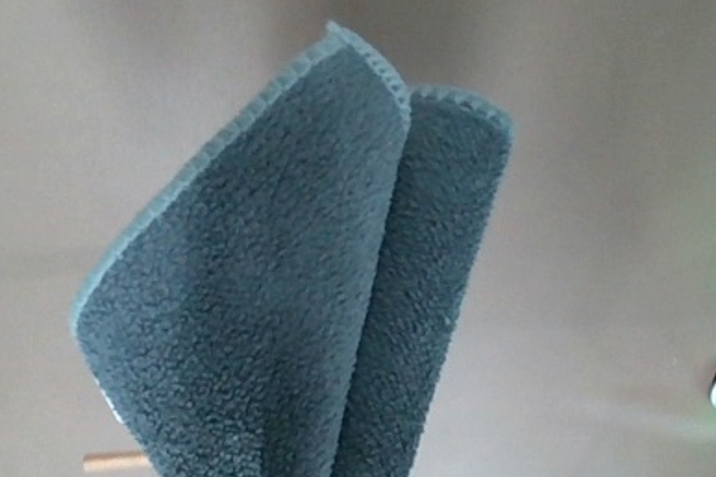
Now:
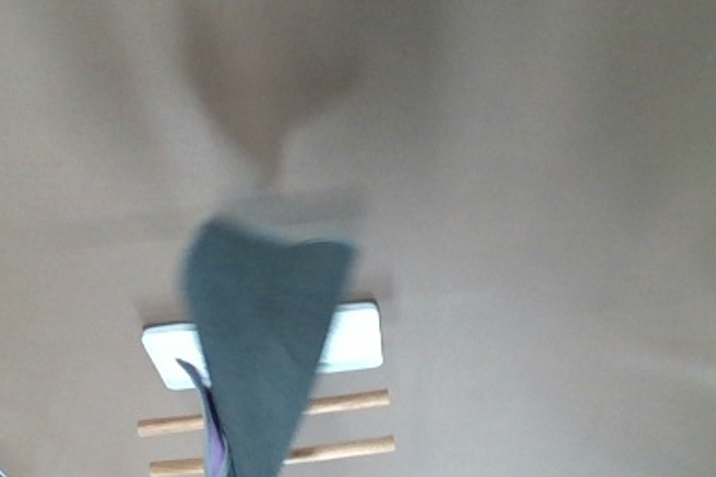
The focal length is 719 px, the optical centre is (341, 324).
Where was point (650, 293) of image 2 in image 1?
[602, 341]
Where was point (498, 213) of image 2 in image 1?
hidden
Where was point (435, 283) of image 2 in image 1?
hidden
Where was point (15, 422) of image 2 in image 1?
out of view
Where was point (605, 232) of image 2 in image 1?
[558, 280]
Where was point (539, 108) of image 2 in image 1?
hidden
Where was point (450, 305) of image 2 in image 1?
hidden
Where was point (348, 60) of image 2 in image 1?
hidden
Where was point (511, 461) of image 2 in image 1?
out of view
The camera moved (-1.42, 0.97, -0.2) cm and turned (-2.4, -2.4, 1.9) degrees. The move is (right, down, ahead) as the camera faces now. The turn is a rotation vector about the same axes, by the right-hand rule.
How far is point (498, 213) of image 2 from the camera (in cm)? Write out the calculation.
Match in image 1: hidden, so can't triangulate
Depth by eye ≈ 61.6 cm
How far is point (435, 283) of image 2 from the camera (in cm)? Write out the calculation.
Match in image 1: hidden, so can't triangulate
Depth by eye ≈ 68.4 cm
